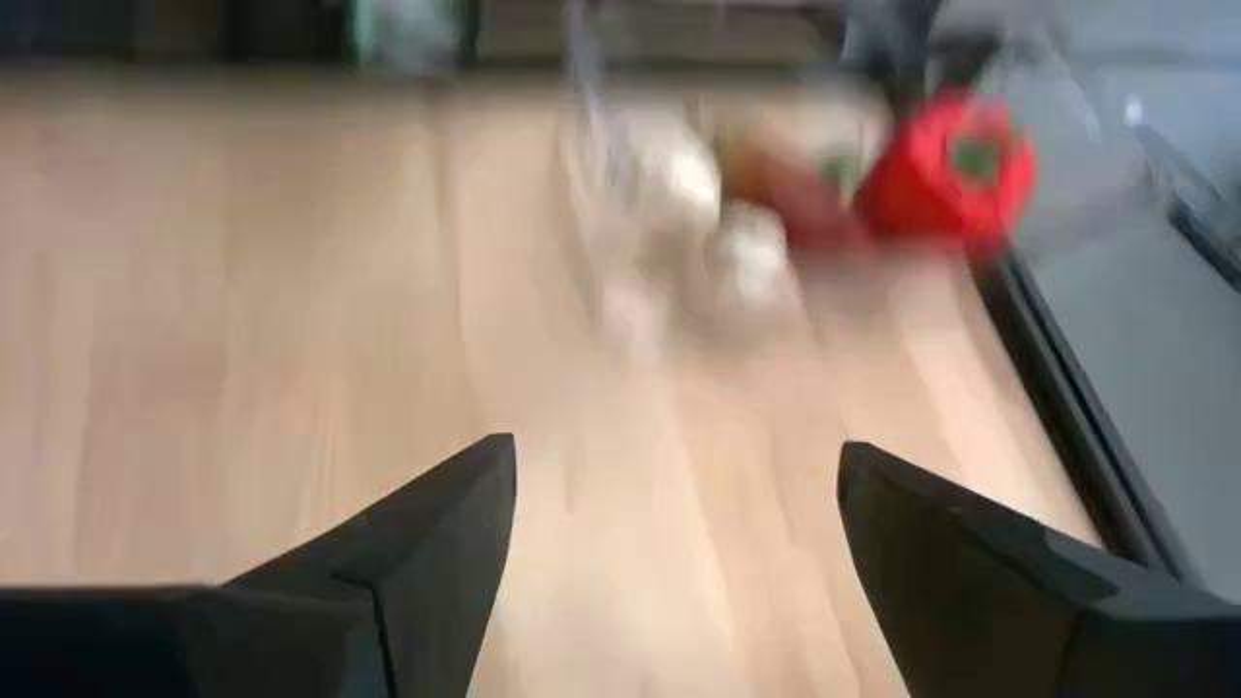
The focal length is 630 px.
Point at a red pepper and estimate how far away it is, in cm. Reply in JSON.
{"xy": [933, 200], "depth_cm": 29.7}
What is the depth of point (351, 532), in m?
0.068
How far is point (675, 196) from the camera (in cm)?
29.6
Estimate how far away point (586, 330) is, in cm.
30.3
